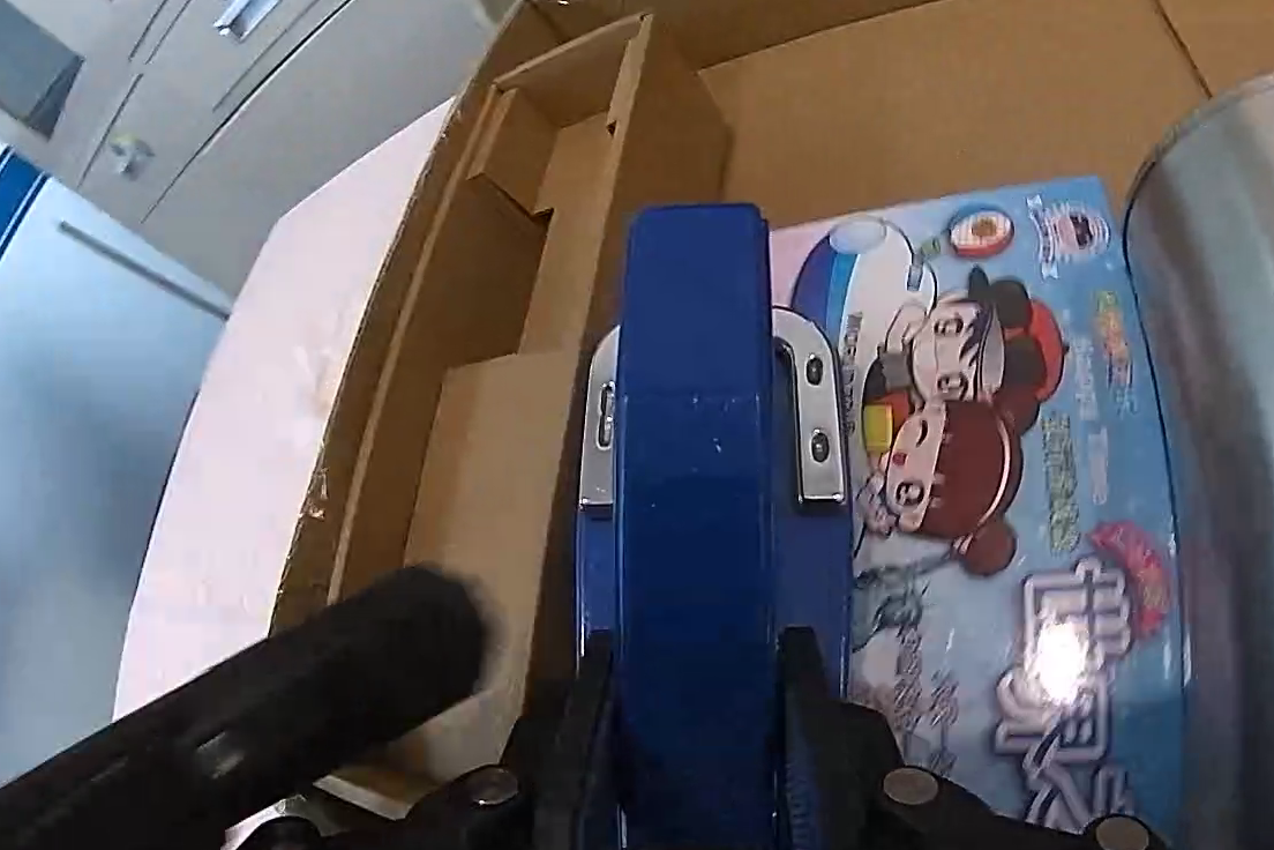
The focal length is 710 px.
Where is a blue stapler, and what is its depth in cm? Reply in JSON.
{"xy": [710, 462], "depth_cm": 11.8}
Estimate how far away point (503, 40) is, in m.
0.23
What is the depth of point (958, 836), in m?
0.07
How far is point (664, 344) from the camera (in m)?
0.12
